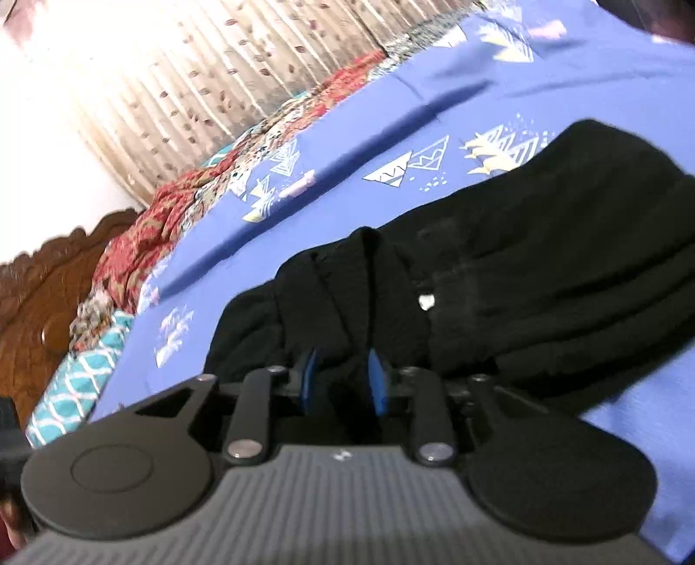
1. The surface at x=527, y=112 vs the surface at x=68, y=294: is the first one nearer the camera?
Yes
2. The surface at x=74, y=240 vs the surface at x=587, y=387: is the first one nearer the camera?
No
3. Please tell me the depth of the surface at x=327, y=39 as seen from the camera. Use centimeters.
106.6 cm
4. Not the pixel distance, the real one: how far is the surface at x=74, y=240 from the surface at x=587, y=387? Use centimeters.
164.5 cm
5. I'm wondering how far the surface at x=327, y=39 is from the surface at x=68, y=294. Use centimeters.
150.2 cm
6. Checking: how far is the surface at x=160, y=206 from my camera right now? Use centimeters.
107.7 cm
7. What's the length of the vector from the surface at x=160, y=206 to the surface at x=527, y=112? Use centimeters.
119.3 cm
8. The surface at x=188, y=73 closer than 200 cm to the lens?
Yes
